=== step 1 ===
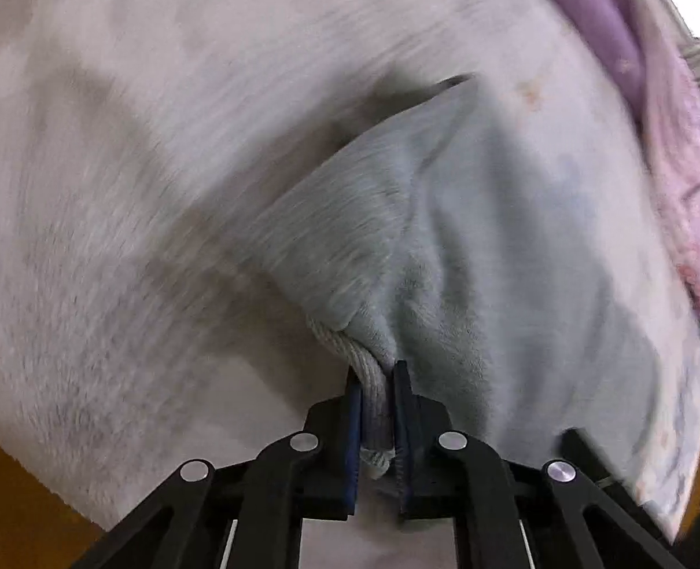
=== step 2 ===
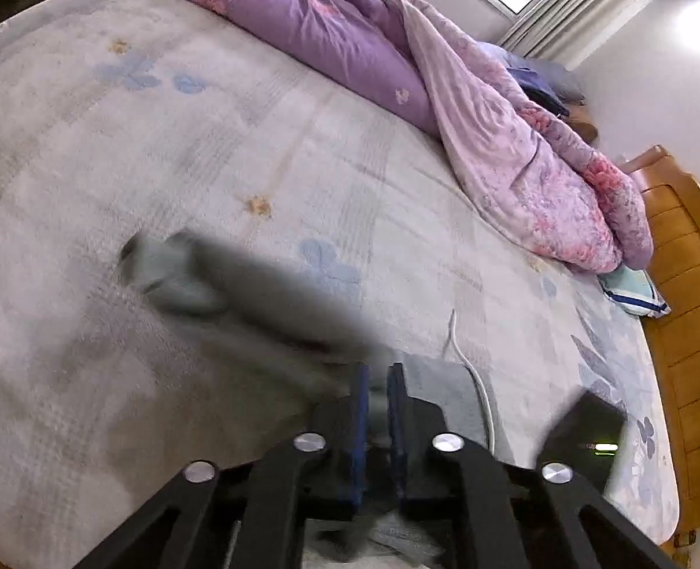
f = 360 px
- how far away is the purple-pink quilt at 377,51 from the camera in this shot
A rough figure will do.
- 27 inches
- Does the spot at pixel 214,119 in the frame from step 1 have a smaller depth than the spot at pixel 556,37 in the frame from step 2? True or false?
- True
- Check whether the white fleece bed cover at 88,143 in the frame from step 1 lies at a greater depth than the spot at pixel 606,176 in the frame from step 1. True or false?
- False
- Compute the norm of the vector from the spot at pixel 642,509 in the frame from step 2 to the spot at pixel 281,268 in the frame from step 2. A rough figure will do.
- 41 inches
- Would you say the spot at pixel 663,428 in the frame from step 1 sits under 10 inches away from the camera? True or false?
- False
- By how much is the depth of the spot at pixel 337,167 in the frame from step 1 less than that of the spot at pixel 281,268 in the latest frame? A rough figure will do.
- 10 inches
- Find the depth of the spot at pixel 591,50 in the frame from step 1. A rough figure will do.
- 19 inches
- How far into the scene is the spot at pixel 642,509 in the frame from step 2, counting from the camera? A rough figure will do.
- 21 inches
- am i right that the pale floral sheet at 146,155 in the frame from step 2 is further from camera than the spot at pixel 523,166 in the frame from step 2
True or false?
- False
